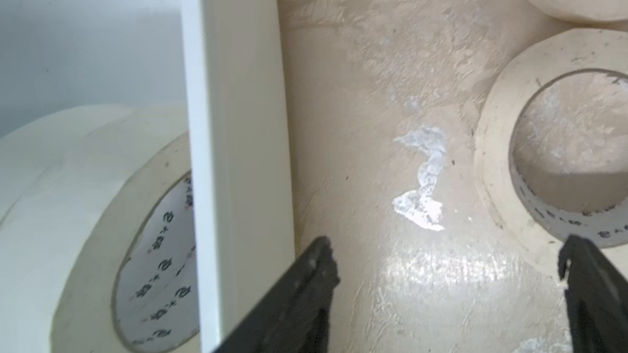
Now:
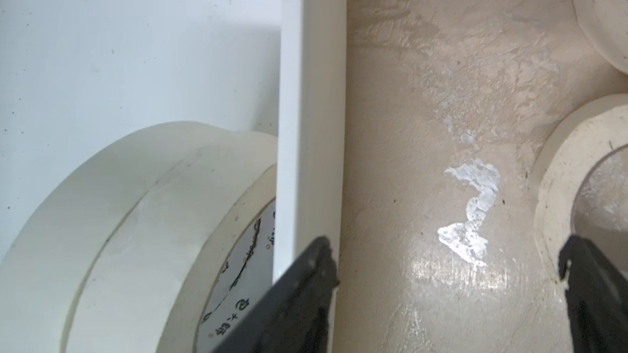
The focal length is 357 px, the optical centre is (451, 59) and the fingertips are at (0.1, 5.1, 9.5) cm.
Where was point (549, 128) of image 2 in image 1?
[489, 82]
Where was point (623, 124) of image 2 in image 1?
[548, 60]
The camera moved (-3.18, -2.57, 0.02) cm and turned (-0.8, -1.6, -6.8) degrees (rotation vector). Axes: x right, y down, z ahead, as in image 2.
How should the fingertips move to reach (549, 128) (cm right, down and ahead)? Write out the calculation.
Match in image 1: (489, 82)
Lens distortion: small
Without the rotation = (489, 82) rotated by (0.8, 1.6, 6.8) degrees = (496, 82)
Disparity in x = 496 - 549 = -53 px
Pixels from centre = 496 - 451 = 45 px
Depth = (focal length * move right - pixels from centre * move ahead) / disparity = (357 * (-3.18) - 45 * 0.02) / (-53) = (-1135.26 - 0.9) / (-53) = -1136.16 / (-53) = 21.4 cm
Right of the camera: about 5.9 cm
Down from the camera: about 3.9 cm
Offset = (right, down, depth) - fingertips = (5.9, 3.9, 21.4) - (0.1, 5.1, 9.5) = (5.8, -1.2, 11.9) cm
Between the fingers? no
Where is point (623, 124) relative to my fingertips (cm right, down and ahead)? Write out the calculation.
Match in image 1: (548, 60)
Lens distortion: small
Without the rotation = (548, 60) rotated by (0.8, 1.6, 6.8) degrees = (558, 67)
Disparity in x = 558 - 623 = -65 px
Pixels from centre = 558 - 451 = 107 px
Depth = (focal length * move right - pixels from centre * move ahead) / disparity = (357 * (-3.18) - 107 * 0.02) / (-65) = (-1135.26 - 2.14) / (-65) = -1137.4 / (-65) = 17.5 cm
Right of the camera: about 8.4 cm
Down from the camera: about 3.0 cm
Offset = (right, down, depth) - fingertips = (8.4, 3.0, 17.5) - (0.1, 5.1, 9.5) = (8.3, -2.1, 8.0) cm
Between the fingers? no
